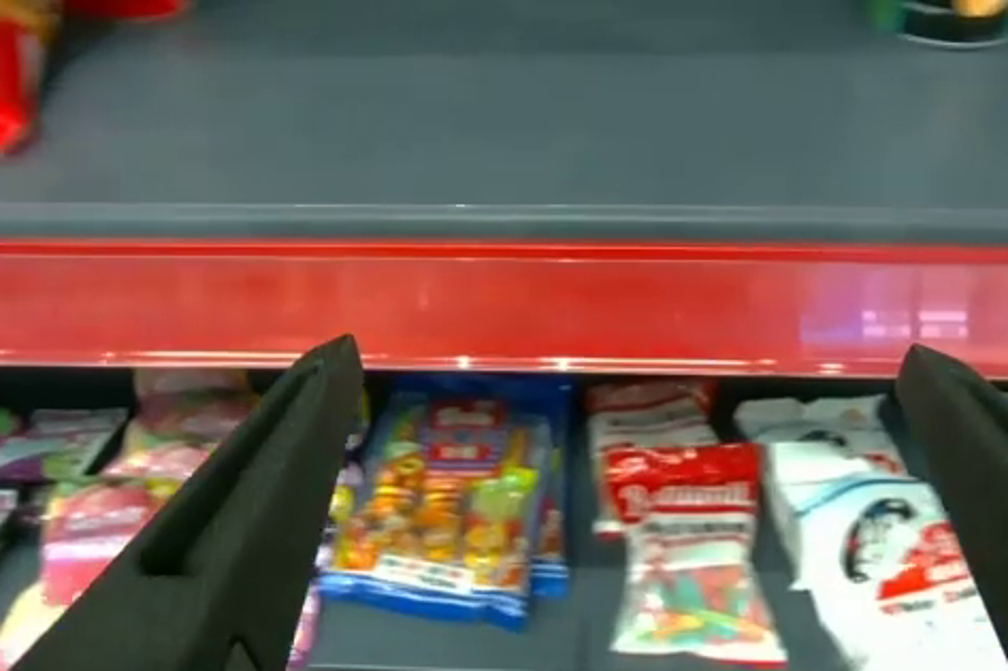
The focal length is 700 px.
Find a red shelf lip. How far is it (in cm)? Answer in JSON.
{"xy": [595, 307], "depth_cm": 19.3}
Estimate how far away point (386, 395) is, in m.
0.554
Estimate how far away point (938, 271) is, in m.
0.187
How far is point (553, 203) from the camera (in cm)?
19.6
